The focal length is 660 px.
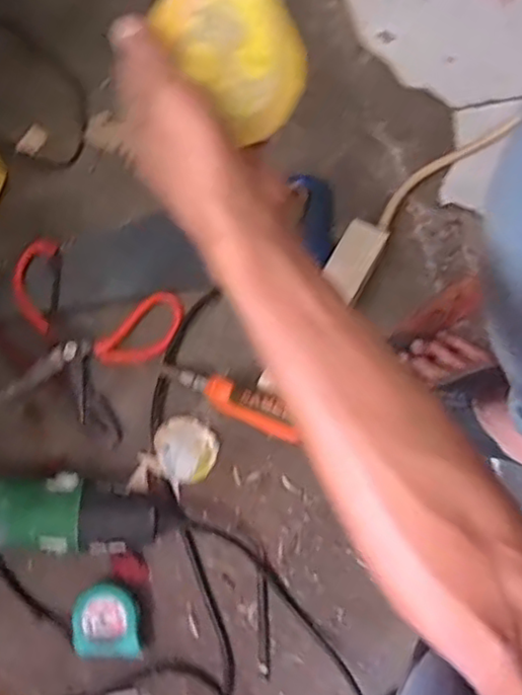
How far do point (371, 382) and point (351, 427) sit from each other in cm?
2.4

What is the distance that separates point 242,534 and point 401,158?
44.0 cm

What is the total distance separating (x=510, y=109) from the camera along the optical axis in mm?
775

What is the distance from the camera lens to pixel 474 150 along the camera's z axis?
0.744m

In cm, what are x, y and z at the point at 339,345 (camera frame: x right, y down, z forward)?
(3.6, -0.1, 33.2)

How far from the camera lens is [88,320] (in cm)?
65.9

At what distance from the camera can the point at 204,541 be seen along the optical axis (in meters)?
0.621

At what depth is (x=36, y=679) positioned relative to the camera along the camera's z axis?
1.855 feet

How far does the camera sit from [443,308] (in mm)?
710

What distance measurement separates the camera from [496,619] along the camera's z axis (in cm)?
31.0

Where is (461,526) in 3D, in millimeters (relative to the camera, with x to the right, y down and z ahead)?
(91, 83, 318)

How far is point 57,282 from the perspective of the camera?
667 mm

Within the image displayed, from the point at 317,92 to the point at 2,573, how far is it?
2.056 ft

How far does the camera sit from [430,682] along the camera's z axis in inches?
13.53

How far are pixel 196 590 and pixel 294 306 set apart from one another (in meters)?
0.379

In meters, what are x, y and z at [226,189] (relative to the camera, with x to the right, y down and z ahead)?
(-0.019, -0.079, 0.330)
